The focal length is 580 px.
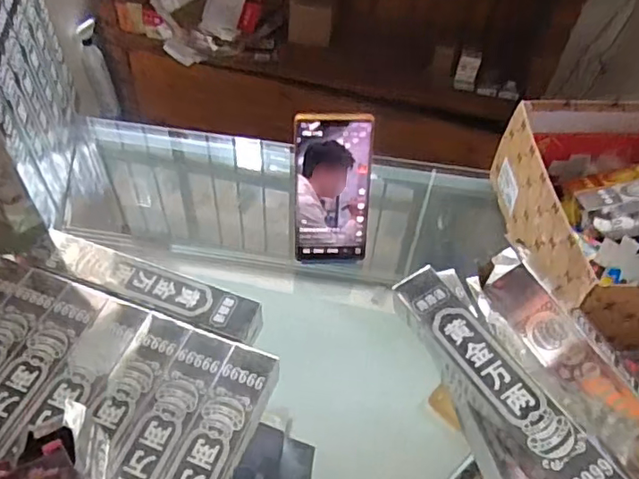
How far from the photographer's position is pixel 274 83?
1593mm

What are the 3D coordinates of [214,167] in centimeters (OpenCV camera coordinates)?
(-45.6, -31.1, 249.3)

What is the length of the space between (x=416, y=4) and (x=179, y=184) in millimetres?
1417

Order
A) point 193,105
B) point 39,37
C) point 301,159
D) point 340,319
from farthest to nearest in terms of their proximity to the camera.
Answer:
point 193,105
point 340,319
point 39,37
point 301,159

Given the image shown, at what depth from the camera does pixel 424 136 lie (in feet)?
5.753

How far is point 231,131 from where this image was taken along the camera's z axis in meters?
1.745

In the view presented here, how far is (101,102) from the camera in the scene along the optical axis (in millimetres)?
1679

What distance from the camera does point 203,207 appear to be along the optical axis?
8.684ft

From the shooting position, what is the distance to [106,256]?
551 mm

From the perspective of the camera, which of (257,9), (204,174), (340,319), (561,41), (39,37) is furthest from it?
(204,174)

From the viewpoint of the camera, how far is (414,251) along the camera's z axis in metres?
2.419

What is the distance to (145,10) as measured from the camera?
148.1 centimetres

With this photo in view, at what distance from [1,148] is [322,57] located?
1.169 meters

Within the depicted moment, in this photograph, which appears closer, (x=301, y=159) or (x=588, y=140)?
(x=301, y=159)

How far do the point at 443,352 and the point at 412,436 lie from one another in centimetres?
41.3

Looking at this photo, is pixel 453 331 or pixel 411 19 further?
pixel 411 19

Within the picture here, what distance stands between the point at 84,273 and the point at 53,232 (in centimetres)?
6.5

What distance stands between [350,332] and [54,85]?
0.526 meters

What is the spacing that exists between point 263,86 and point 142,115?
0.399 metres

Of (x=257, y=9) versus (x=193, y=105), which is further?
(x=193, y=105)

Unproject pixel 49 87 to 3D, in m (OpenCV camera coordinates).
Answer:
(-0.289, -0.163, 0.618)

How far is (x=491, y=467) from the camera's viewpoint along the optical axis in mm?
456

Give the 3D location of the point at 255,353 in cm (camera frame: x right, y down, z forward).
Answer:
(-5.4, 9.6, 48.6)
